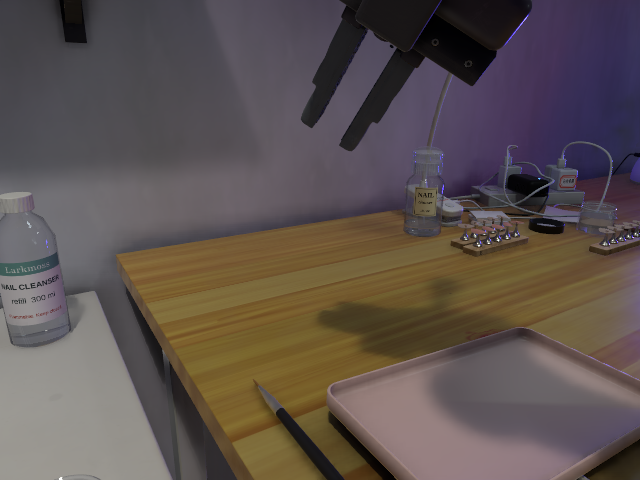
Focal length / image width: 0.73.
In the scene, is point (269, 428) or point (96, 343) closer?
point (269, 428)

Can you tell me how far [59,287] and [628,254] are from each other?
73.5 centimetres

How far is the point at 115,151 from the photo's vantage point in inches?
25.11

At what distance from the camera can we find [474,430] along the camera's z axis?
0.30m

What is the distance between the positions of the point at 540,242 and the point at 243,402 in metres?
0.55

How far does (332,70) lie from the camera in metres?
0.29

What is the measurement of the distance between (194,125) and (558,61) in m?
0.85

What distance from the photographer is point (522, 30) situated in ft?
3.24

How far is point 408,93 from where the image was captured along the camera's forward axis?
874mm

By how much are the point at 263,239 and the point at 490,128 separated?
58.9 cm

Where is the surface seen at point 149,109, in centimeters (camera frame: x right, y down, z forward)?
(-23.2, -17.8, 64.6)

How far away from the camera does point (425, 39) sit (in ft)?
0.81

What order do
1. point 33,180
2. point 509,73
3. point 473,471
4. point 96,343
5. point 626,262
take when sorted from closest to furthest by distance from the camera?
1. point 473,471
2. point 96,343
3. point 33,180
4. point 626,262
5. point 509,73

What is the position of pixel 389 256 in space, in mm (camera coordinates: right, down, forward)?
(96, 23, 653)

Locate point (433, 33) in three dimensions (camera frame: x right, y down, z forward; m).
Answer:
(0.058, -0.106, 0.244)

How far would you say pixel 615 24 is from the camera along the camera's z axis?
115.3cm

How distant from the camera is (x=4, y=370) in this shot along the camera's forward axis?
472mm

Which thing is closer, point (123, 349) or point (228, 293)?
point (228, 293)

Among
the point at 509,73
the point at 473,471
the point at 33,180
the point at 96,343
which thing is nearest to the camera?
the point at 473,471

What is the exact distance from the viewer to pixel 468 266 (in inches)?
24.37

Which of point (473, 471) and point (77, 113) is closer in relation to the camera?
point (473, 471)

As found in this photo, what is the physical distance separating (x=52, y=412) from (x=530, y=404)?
39.0 centimetres

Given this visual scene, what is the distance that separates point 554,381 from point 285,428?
0.21 m
